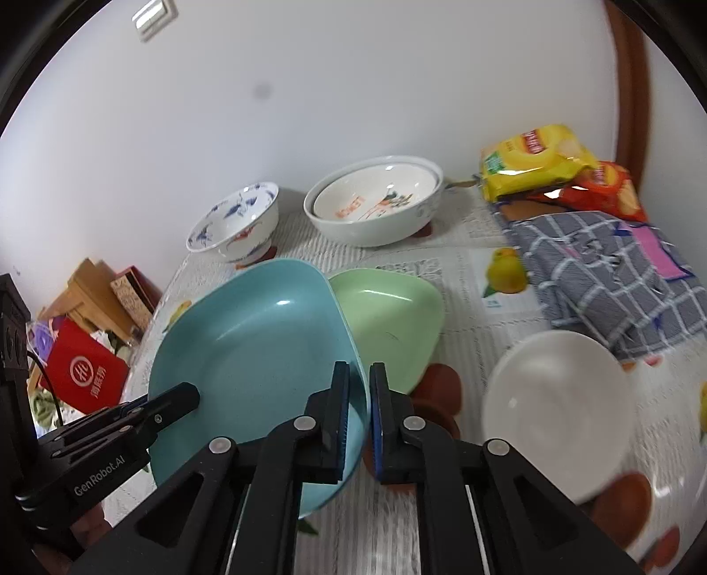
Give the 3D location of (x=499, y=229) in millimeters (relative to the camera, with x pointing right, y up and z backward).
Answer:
(189, 97, -326)

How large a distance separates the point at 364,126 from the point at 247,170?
0.229m

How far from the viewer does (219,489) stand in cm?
4.6

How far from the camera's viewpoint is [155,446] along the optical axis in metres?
0.110

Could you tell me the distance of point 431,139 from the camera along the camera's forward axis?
38.6 cm

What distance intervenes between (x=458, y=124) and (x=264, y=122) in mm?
326

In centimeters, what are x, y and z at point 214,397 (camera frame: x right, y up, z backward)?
(-9.7, -6.4, -15.6)

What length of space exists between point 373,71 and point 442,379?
1.413 feet

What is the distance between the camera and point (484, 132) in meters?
0.363

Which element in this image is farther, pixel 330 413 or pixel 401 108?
pixel 401 108

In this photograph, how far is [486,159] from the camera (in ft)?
1.109

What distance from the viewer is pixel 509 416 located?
18.8 centimetres

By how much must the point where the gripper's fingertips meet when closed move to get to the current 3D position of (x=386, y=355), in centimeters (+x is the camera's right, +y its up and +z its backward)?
(2.5, -1.5, -12.9)

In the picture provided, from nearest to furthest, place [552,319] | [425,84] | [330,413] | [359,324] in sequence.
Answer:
[330,413], [552,319], [359,324], [425,84]

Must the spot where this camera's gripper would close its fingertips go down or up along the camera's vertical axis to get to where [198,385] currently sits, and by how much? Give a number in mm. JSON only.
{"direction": "down", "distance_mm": 22}

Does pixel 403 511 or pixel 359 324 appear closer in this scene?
pixel 403 511

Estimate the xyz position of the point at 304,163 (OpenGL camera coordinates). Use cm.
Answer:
(-9.7, 24.4, -43.2)

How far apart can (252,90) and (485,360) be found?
0.506m

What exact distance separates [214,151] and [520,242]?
0.523 meters

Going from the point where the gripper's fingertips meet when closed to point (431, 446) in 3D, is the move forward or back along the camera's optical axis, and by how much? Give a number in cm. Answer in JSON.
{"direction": "back", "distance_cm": 6.5}

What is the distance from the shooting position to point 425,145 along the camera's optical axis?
0.396m

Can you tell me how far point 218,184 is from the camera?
17.92 inches

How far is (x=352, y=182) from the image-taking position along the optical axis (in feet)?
1.375

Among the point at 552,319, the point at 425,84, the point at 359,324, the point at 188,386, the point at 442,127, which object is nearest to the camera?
the point at 188,386

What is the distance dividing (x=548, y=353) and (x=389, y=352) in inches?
5.76

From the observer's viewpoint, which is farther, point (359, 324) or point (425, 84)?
point (425, 84)

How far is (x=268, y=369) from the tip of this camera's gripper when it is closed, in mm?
61
